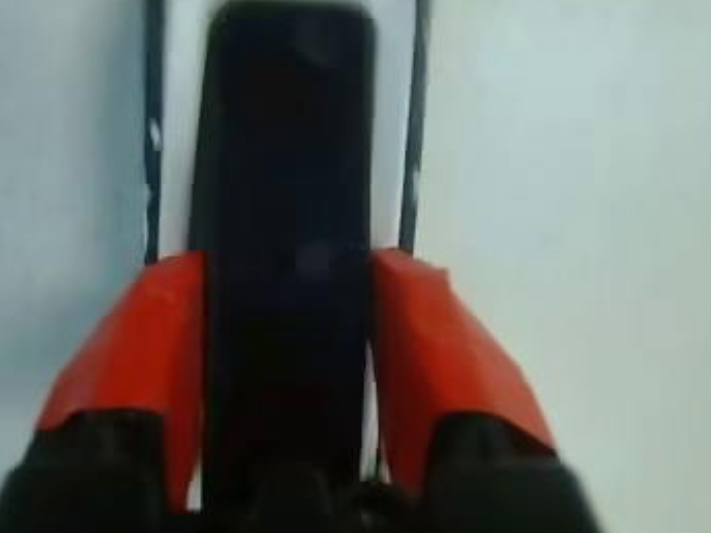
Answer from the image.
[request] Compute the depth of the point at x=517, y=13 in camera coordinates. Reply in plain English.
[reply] That's 5.5 inches.
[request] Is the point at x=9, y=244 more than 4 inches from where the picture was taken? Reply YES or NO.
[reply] YES.
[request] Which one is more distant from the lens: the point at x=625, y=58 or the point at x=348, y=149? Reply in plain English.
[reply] Farther: the point at x=625, y=58
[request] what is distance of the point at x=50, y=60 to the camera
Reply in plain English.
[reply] Maybe 4.7 inches.
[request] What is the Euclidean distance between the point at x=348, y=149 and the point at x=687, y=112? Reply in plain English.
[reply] About 3.5 inches apart.
